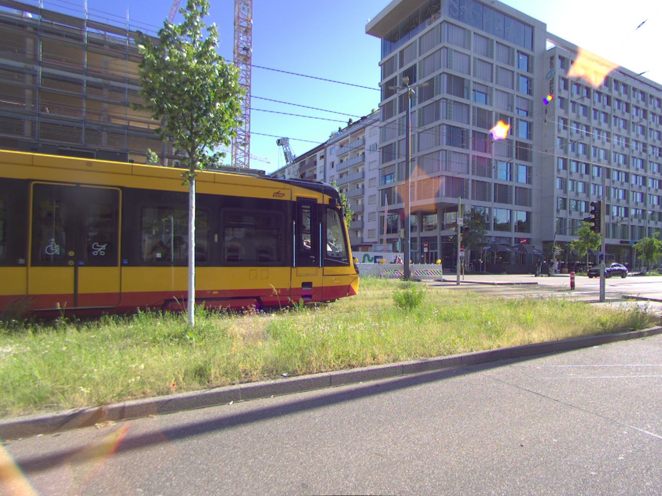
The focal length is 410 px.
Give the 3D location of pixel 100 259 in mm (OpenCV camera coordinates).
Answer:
(-4688, 222, 8613)

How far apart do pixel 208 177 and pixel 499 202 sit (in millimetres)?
52068

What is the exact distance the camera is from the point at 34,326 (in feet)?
26.0

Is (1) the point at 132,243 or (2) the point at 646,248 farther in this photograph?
(2) the point at 646,248

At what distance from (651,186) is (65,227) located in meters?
88.6

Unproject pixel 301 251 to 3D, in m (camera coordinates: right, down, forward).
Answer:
(-0.76, 0.10, 10.70)

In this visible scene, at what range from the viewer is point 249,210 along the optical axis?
32.4ft

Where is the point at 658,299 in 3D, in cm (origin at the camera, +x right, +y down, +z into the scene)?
(988, 149, 1176)

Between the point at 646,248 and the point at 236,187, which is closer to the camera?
the point at 236,187

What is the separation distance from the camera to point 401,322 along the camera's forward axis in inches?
319

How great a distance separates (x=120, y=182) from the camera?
8.76 meters

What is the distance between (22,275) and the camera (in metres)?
8.04

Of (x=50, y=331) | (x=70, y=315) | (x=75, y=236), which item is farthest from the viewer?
(x=70, y=315)

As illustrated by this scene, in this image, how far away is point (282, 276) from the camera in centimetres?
1023

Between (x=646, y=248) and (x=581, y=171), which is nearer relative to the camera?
(x=646, y=248)

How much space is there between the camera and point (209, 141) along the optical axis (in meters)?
6.64

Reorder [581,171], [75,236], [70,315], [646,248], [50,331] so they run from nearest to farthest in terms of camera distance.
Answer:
[50,331]
[75,236]
[70,315]
[646,248]
[581,171]

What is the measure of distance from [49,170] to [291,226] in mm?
5030

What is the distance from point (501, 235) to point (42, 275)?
2167 inches

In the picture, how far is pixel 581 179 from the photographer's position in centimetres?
6051

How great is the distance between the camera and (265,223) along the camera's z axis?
9.99m

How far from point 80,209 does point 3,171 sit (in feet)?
4.45

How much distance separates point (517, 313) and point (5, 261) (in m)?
10.2
